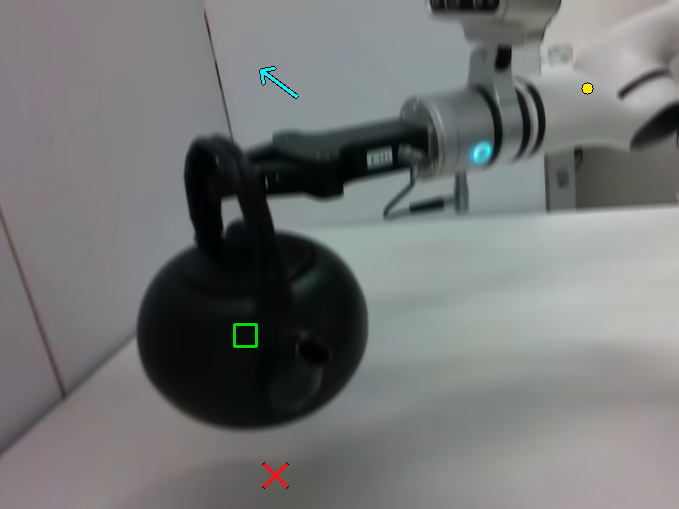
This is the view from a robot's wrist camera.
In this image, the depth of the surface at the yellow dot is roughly 41.5 cm.
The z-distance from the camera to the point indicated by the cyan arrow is 83.4 cm.
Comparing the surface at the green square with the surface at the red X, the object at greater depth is the surface at the red X.
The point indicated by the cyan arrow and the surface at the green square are 59.1 cm apart.
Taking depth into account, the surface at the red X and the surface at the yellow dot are 31.8 cm apart.
